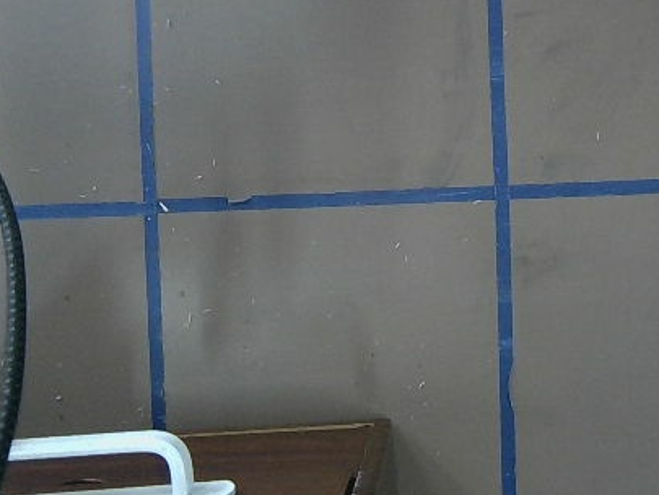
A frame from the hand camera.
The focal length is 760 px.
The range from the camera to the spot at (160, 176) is 54.0 cm.
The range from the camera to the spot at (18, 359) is 40.0 cm.
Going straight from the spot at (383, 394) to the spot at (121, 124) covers 26.2 cm.
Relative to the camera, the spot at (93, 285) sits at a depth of 54.8 cm.
